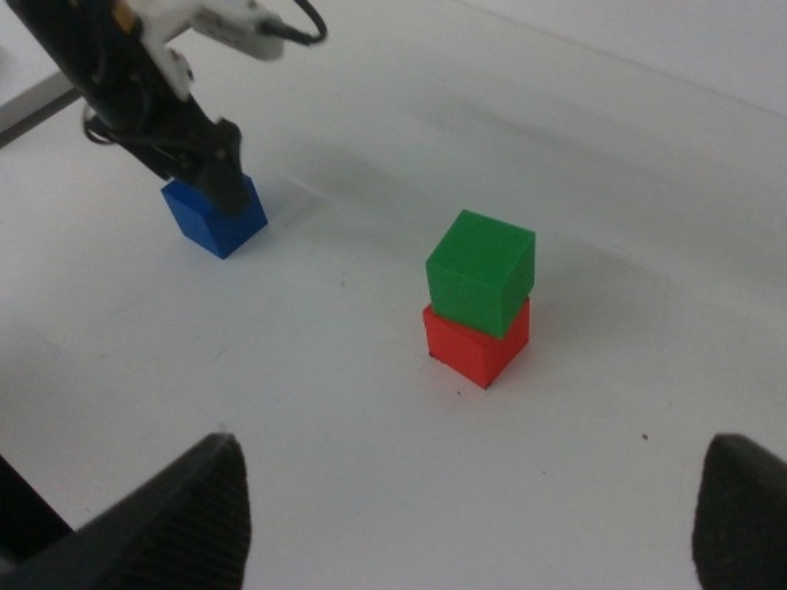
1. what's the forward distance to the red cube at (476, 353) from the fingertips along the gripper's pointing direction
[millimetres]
327 mm.
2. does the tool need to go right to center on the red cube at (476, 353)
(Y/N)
Y.
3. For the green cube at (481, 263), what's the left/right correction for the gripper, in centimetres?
2.1 cm right.
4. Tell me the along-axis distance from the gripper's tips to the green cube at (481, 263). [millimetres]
308 mm.
